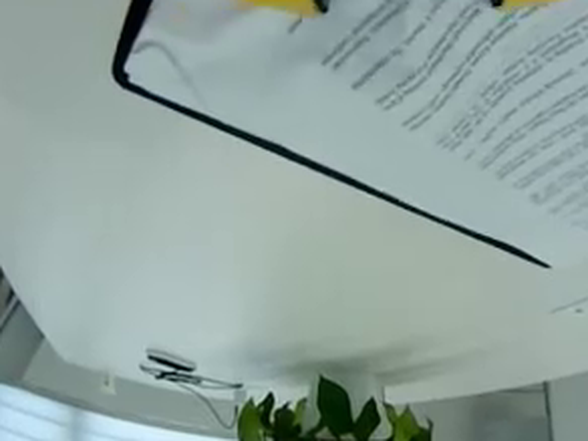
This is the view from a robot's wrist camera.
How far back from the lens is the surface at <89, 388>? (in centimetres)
189.2 cm
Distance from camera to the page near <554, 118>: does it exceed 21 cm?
nope
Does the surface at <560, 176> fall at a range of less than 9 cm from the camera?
nope
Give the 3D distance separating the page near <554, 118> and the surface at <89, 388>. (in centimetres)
230.2 cm
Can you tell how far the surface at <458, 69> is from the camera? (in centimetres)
13.0 cm
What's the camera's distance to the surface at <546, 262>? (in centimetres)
25.8 cm
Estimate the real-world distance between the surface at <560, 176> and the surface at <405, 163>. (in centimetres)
7.7 cm
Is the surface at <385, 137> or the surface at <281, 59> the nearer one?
the surface at <281, 59>
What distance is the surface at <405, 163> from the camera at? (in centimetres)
18.1 cm
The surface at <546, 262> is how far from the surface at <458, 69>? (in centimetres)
19.5 cm
